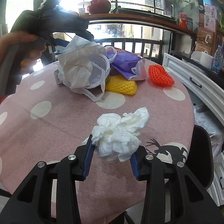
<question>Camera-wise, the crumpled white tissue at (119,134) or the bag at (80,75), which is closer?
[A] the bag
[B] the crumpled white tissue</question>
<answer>[B] the crumpled white tissue</answer>
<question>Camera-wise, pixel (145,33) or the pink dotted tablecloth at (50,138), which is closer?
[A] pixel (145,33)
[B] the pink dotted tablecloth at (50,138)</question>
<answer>[B] the pink dotted tablecloth at (50,138)</answer>
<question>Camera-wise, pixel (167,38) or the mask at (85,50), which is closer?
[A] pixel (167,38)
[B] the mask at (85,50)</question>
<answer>[B] the mask at (85,50)</answer>
